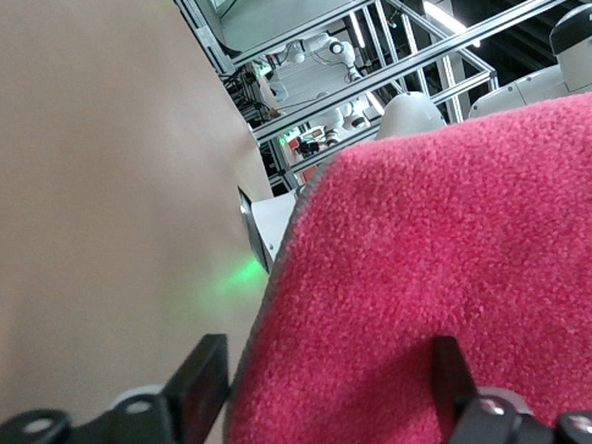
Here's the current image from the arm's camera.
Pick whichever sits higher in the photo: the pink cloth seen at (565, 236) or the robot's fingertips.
the pink cloth seen at (565, 236)
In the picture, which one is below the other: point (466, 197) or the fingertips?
the fingertips
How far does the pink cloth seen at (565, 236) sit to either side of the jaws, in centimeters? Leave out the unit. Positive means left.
-7.8
